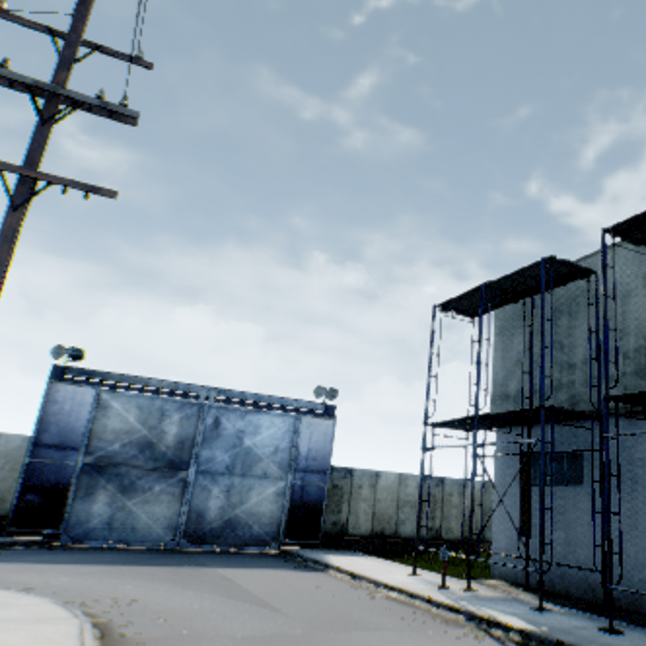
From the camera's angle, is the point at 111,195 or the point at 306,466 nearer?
the point at 111,195

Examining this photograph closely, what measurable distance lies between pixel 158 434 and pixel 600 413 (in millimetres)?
17627

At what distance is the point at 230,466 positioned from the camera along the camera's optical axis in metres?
27.6

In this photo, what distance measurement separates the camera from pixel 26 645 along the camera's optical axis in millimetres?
9466

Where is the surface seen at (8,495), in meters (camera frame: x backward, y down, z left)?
(-25.04, 5.98, 10.79)

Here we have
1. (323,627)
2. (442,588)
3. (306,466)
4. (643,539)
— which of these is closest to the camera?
(323,627)

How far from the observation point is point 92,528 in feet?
84.1

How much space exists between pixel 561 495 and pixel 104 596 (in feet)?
40.2

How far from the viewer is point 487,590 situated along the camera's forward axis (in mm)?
17426

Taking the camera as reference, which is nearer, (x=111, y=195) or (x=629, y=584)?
(x=111, y=195)

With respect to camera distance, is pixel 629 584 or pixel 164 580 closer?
pixel 629 584

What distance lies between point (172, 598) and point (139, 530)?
11.9m

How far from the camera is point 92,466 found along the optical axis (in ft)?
85.5

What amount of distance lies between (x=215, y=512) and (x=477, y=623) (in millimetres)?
15609

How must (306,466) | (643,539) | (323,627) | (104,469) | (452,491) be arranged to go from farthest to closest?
(452,491), (306,466), (104,469), (643,539), (323,627)

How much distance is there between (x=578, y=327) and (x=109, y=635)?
47.2 ft

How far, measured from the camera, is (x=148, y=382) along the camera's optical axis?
1084 inches

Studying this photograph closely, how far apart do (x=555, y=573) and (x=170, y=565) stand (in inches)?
461

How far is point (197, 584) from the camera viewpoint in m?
17.2

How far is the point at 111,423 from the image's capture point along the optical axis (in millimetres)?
26520

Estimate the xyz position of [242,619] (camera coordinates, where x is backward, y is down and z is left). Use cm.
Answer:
(-1290, 565, 140)

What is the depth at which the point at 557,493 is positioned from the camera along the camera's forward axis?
60.7 ft

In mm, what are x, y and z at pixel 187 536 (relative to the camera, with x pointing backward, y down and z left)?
(-26625, 8290, 5008)
